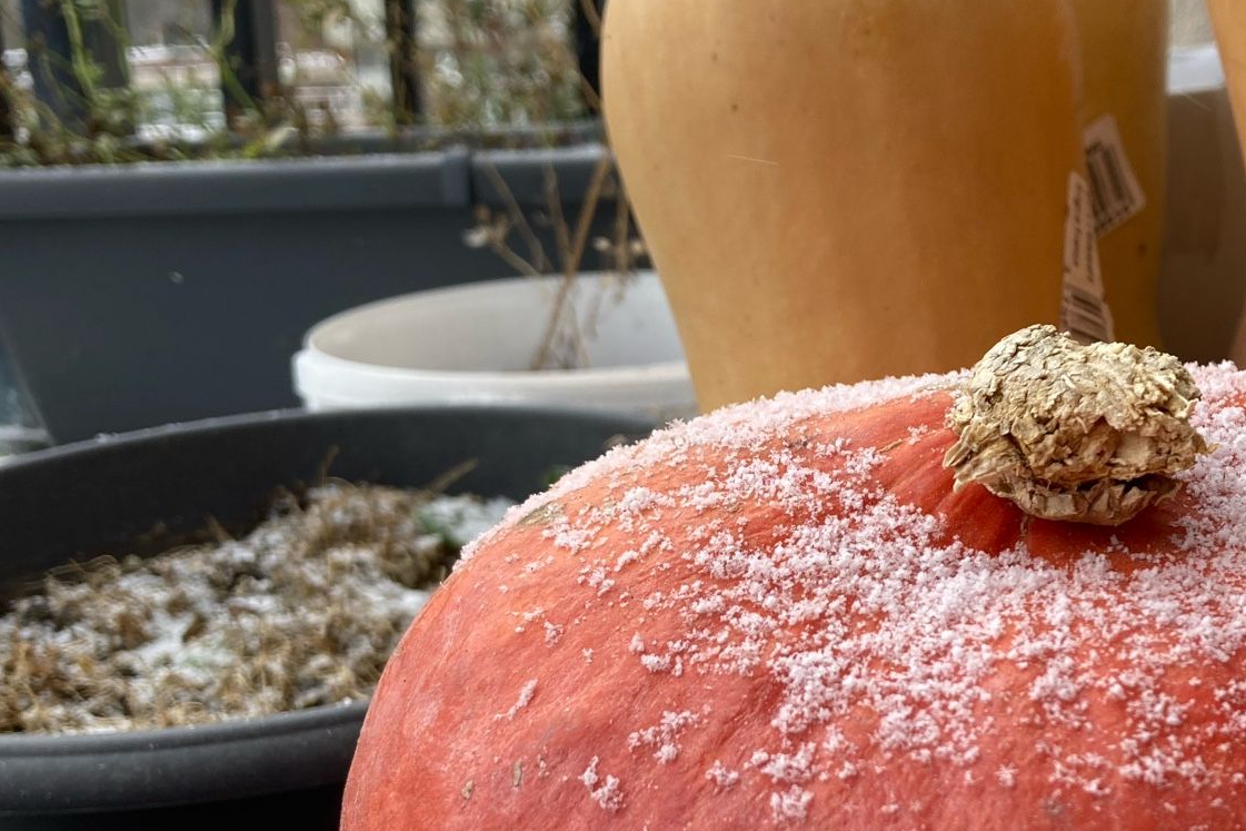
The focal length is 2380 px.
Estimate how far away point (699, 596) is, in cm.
46.4
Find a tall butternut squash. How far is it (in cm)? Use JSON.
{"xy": [845, 110], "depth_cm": 62.4}
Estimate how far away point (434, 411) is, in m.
0.85
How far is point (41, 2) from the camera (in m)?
1.43
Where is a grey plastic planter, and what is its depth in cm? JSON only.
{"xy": [216, 264], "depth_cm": 123.8}
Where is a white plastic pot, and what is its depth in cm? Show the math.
Location: (505, 348)
Opposite edges: (291, 362), (678, 344)
Size in pixels = √((678 - 291)² + (362 - 344)²) = 387 px
Real size ≈ 16.6 cm
Depth = focal length × real size / size in pixels = 2380 × 16.6 / 387 = 102.1 cm
